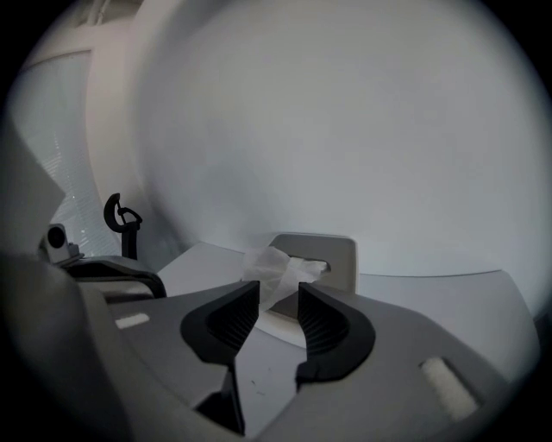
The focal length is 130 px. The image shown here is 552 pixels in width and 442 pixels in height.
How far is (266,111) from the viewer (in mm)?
153

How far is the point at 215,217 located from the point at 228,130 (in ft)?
0.684

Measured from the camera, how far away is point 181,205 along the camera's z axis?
393 millimetres

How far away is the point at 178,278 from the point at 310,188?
37.8 cm

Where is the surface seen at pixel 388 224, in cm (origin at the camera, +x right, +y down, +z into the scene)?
(15.4, 0.8, 14.7)

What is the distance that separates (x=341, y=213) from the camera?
0.174 m

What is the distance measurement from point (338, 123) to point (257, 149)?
120 mm

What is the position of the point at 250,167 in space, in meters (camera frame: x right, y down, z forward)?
(-0.044, -0.087, 0.206)

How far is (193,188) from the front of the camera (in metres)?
0.311

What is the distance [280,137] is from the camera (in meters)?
0.164

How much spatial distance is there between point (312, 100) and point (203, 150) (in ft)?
0.748

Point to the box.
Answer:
[332, 253]

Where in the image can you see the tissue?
[273, 270]

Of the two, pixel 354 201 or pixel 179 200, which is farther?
pixel 179 200

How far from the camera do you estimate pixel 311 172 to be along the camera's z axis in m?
0.170

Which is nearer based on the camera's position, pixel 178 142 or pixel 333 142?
pixel 333 142

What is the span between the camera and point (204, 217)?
0.343 metres

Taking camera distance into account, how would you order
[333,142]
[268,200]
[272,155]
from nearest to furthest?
[333,142] → [272,155] → [268,200]

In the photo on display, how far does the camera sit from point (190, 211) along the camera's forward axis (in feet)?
1.227
